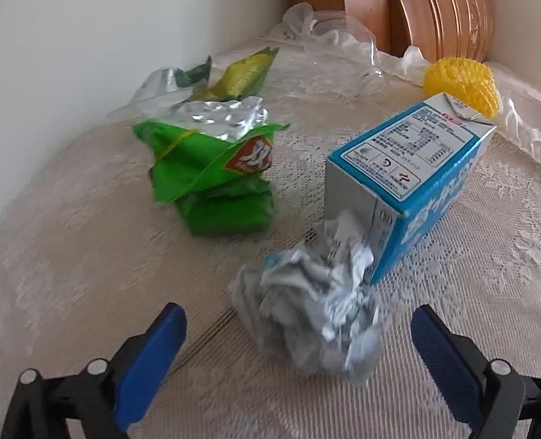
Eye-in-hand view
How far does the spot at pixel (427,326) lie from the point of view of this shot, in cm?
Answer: 8.8 cm
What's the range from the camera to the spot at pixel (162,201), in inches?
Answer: 5.4 in
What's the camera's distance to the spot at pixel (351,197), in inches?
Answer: 4.2 in
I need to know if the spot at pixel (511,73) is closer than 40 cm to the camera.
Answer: no
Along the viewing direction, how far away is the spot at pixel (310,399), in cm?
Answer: 10.9 cm
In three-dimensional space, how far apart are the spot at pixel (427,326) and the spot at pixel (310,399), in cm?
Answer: 6.3 cm
